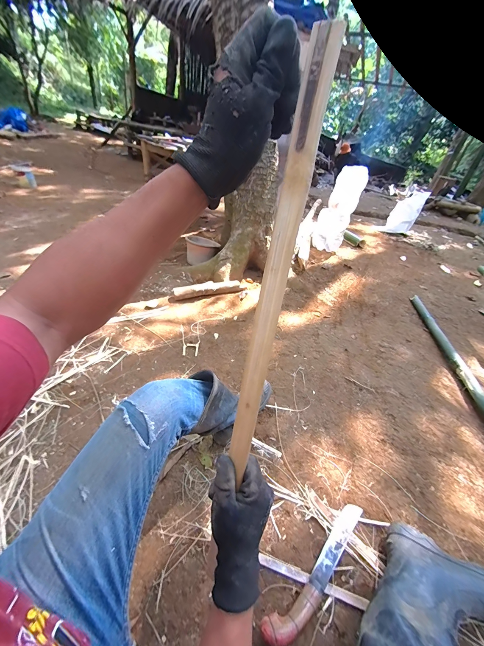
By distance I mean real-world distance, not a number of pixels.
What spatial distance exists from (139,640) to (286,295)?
1477 millimetres

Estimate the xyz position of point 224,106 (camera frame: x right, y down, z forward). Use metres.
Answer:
(-0.014, -0.178, 0.206)

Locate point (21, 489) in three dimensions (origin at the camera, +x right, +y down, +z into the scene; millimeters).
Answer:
(-577, 434, 656)

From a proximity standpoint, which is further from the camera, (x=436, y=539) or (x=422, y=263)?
(x=422, y=263)

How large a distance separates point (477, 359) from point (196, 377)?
136.3 cm

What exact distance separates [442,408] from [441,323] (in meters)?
0.674

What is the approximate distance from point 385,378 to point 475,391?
1.065 feet

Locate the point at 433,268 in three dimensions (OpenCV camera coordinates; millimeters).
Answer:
(1610, -457, 2105)

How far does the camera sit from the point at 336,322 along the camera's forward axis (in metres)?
1.396

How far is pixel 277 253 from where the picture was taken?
24.2 cm

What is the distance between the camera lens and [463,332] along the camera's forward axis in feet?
4.526

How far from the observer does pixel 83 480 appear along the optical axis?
37.7 cm

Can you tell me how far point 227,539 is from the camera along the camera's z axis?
292 mm

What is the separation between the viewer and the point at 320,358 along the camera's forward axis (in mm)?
1137

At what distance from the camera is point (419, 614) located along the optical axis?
0.452 m

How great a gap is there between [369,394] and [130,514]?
90.4 centimetres

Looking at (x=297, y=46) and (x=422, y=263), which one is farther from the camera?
(x=422, y=263)

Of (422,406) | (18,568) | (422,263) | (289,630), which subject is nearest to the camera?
(18,568)

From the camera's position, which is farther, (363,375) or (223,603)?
(363,375)

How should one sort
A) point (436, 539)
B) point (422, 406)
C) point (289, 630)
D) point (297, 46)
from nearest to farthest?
point (297, 46) < point (289, 630) < point (436, 539) < point (422, 406)

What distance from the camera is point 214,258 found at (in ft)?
5.815

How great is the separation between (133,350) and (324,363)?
85.3cm

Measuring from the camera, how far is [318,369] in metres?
1.079
